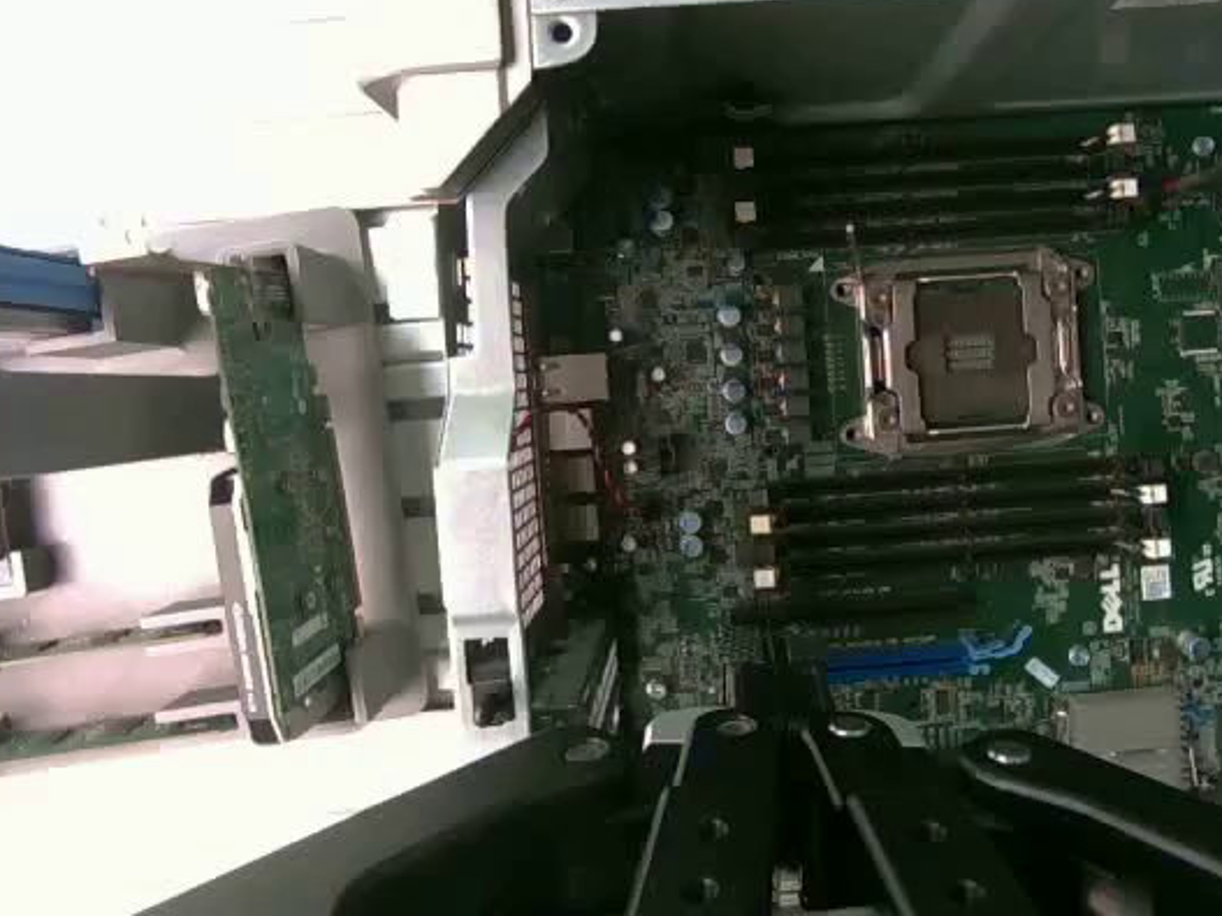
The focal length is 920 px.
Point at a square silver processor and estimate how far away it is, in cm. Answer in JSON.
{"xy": [972, 360], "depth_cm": 35.0}
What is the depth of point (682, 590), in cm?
35.2
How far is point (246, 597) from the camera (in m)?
0.29
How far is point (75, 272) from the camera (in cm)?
31.6
